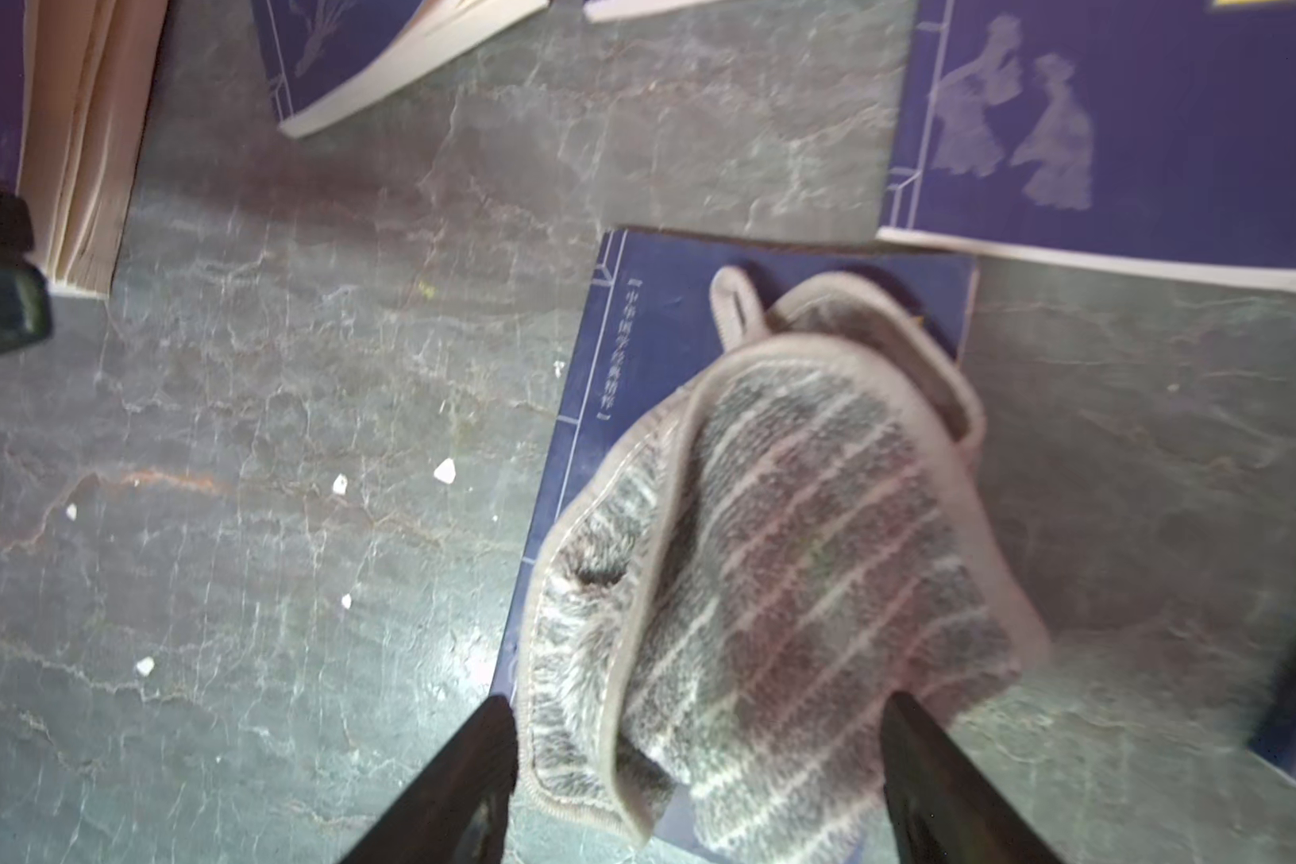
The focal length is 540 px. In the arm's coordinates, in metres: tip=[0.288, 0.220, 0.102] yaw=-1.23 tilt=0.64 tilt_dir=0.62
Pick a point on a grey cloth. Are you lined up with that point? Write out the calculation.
Grey cloth: pixel (767, 576)
Going straight down, the gripper lands at: (731, 671)
Error right in the image ≈ 0.009 m
Error up in the image ≈ 0.022 m
Image right, in the arm's axes = (cos(yaw), sin(yaw)) = (cos(-1.23), sin(-1.23)) = (0.334, -0.942)
Image up, in the arm's axes = (-sin(yaw), cos(yaw)) = (0.942, 0.334)
Move = error right · image right + error up · image up = 0.009 · (0.334, -0.942) + 0.022 · (0.942, 0.334) = (0.024, -0.001) m
New position = tip + move = (0.288, 0.220) + (0.024, -0.001) = (0.312, 0.219) m
Length of the move = √(0.024² + (-0.001)²) = 0.024 m
Lined up (within 0.02 m)? 0.024 ≥ 0.02, so no
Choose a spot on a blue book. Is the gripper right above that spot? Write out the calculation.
Blue book: pixel (652, 329)
Going straight down, the gripper lands at: (731, 671)
Error right in the image ≈ -0.033 m
Error up in the image ≈ 0.098 m
Image right, in the arm's axes = (cos(yaw), sin(yaw)) = (cos(-1.23), sin(-1.23)) = (0.334, -0.942)
Image up, in the arm's axes = (-sin(yaw), cos(yaw)) = (0.942, 0.334)
Move = error right · image right + error up · image up = -0.033 · (0.334, -0.942) + 0.098 · (0.942, 0.334) = (0.081, 0.064) m
New position = tip + move = (0.288, 0.220) + (0.081, 0.064) = (0.369, 0.284) m
Length of the move = √(0.081² + 0.064²) = 0.103 m
Lined up (within 0.02 m)? 0.103 ≥ 0.02, so no
